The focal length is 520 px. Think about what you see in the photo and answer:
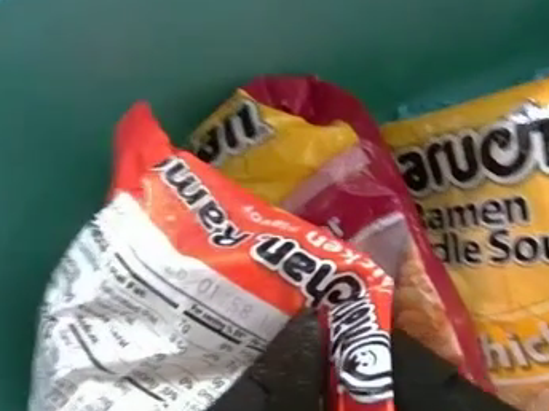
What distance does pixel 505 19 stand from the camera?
15.4 centimetres

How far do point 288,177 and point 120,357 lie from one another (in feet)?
0.191

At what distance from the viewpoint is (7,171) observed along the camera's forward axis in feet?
0.450

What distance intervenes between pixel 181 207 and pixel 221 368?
0.034m

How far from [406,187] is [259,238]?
0.048 m

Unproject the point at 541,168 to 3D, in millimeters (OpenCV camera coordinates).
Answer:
(60, -8, 115)

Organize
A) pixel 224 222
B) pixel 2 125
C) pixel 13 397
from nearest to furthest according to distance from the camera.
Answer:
pixel 224 222, pixel 2 125, pixel 13 397

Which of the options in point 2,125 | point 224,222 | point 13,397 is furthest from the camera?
point 13,397

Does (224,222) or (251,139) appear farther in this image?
(251,139)

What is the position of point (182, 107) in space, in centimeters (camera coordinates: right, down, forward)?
(-2.5, -2.7, 14.3)

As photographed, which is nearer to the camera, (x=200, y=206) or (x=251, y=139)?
(x=200, y=206)

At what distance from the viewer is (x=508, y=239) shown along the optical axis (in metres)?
0.121

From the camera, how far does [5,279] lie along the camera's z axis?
15.0 centimetres

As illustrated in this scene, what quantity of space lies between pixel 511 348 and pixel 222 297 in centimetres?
7.2

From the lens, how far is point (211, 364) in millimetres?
102

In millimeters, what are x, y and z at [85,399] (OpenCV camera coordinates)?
(-38, 39, 101)

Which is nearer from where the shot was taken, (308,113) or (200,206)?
(200,206)

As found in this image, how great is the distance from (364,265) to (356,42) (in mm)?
72

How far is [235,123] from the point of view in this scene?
0.136 metres

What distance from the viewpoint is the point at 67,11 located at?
0.108 metres

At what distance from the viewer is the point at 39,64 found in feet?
0.382

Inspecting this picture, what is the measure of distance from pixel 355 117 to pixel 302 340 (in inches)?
2.79

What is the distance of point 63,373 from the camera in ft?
0.336
